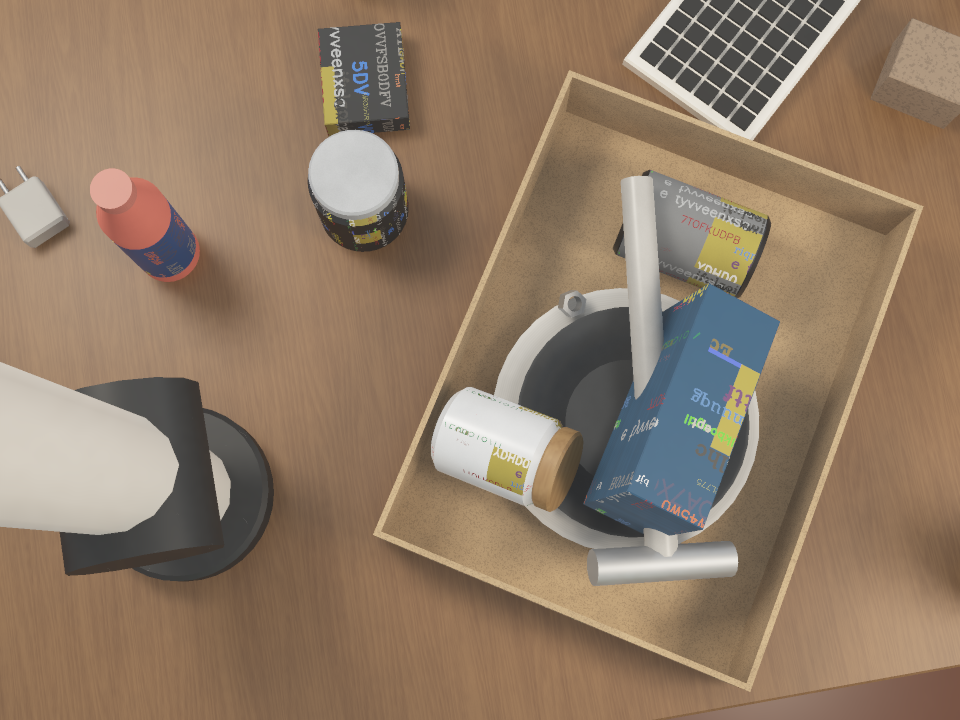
Estimate the camera's range to the spot at pixel <353, 114>. [centimetres] A rough figure will do.
102 centimeters
Is it more than 50 centimeters from the camera to the nut near <579, 303>? True or false?
true
How far off is the hammer near <645, 360> from the jar near <506, 449> in centimetres? A rough figure will do.
13 centimeters
Give the 3D distance separating the can near <704, 236> and the nut near <579, 303>. [centimetres] A rough figure will do.
11 centimeters
Estimate depth: the hammer near <645, 360>. [centimetres] A rough figure will do.
92 centimeters
How far is the spot at pixel <853, 106> to the spot at pixel <624, 479> in centimetres? A rough figure will do.
42 centimeters
